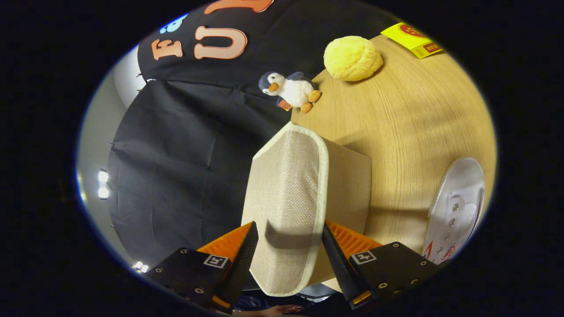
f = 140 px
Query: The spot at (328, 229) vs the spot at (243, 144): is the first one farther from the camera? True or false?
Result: False.
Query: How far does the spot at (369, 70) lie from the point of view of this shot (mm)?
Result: ~238 millimeters.
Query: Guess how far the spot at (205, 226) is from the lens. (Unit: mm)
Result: ~707 millimeters.
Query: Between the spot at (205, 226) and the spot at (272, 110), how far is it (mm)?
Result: ~961 millimeters.
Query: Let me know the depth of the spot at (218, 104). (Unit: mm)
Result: ~781 millimeters.
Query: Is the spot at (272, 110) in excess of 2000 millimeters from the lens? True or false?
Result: False.
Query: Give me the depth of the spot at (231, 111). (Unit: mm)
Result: ~827 millimeters.
